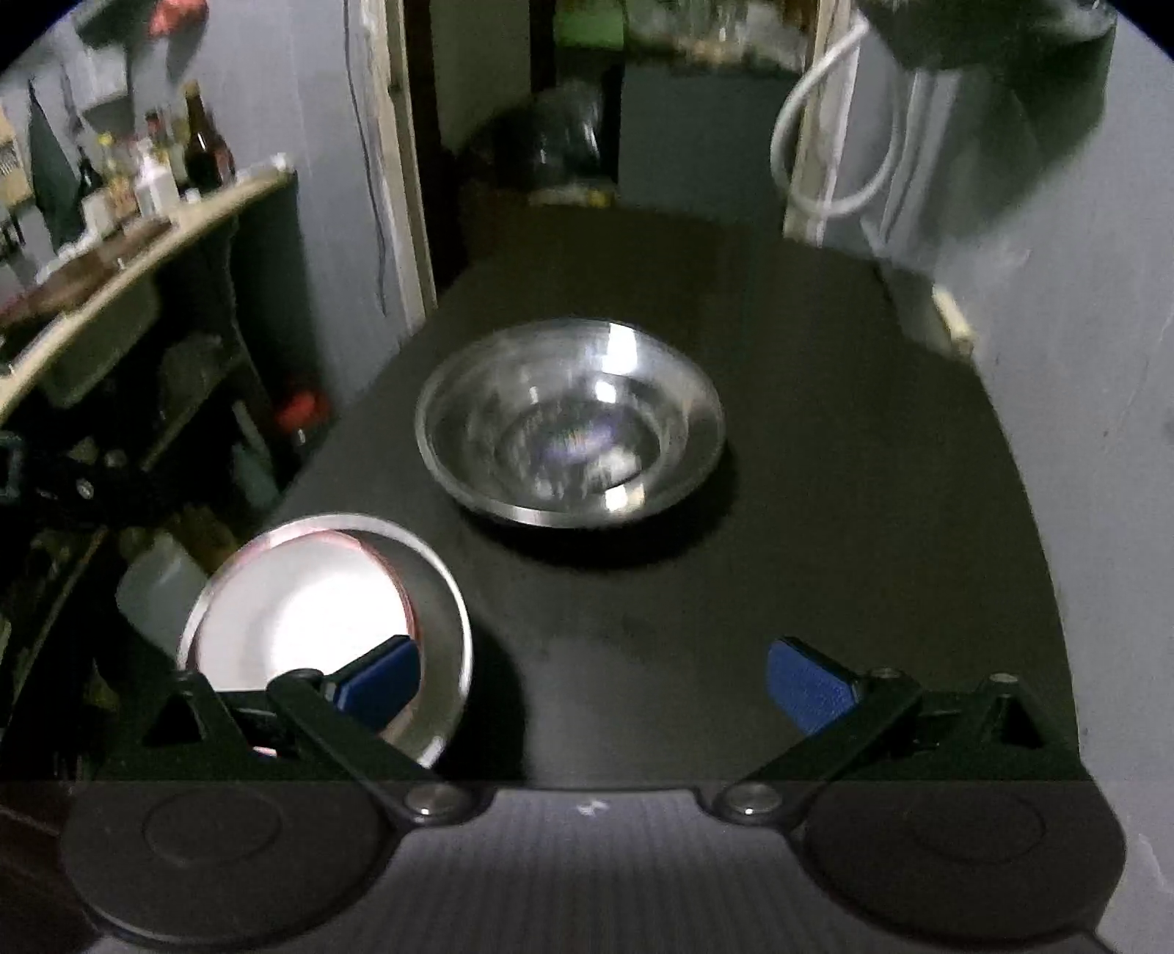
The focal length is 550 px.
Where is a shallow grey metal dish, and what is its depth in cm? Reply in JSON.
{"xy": [569, 422], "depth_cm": 32.9}
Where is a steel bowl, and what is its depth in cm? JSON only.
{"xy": [266, 624], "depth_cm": 18.3}
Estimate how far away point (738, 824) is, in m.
0.052
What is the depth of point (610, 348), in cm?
34.3
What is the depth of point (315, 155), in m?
0.779
